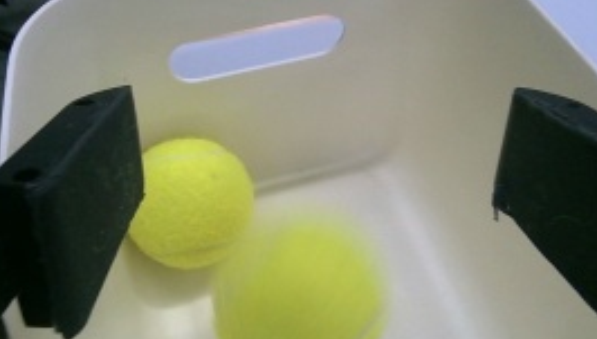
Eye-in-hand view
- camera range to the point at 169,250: 0.235m
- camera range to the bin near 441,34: 0.225m
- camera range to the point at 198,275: 0.264m
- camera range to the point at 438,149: 0.263m
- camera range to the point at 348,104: 0.269m
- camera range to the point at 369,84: 0.260m
